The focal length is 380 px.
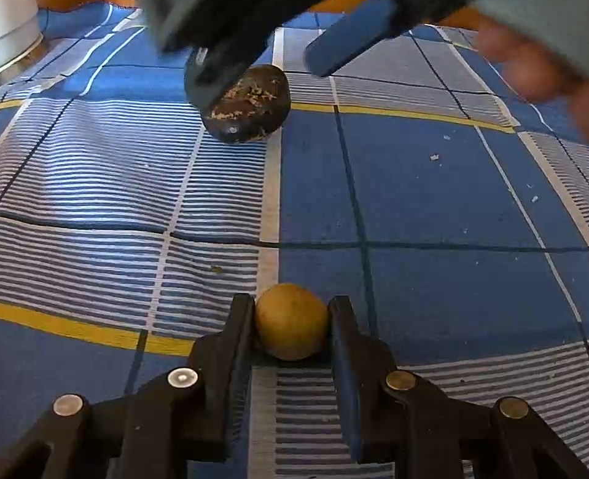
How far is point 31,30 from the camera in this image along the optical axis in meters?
0.248

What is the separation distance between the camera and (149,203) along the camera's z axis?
0.154m

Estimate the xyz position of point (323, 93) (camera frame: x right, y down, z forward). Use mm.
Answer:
(19, -94, 232)

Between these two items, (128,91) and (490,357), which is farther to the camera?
(128,91)

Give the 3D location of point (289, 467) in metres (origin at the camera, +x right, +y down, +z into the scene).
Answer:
(-0.001, 0.063, 0.091)

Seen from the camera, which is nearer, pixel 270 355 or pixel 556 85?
pixel 556 85

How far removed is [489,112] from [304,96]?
0.451 ft

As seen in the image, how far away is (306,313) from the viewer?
0.108 metres

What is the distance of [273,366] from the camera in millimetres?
112

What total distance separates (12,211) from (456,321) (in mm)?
196

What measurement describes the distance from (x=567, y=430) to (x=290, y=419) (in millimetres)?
99

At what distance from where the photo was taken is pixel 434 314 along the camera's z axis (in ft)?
0.424

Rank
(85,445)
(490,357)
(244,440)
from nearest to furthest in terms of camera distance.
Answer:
(85,445)
(244,440)
(490,357)

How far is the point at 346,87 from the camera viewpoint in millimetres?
240

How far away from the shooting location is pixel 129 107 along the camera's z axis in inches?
7.96

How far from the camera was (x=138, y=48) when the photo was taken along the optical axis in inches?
10.40

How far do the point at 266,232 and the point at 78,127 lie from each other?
133 mm

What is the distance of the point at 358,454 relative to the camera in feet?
0.211

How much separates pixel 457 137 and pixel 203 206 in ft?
0.514

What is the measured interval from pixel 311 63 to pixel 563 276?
0.519 ft

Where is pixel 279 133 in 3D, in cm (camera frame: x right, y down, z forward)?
(-0.8, -5.7, 19.8)

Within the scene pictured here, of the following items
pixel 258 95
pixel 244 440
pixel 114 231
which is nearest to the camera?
pixel 244 440

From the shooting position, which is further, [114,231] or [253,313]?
[114,231]
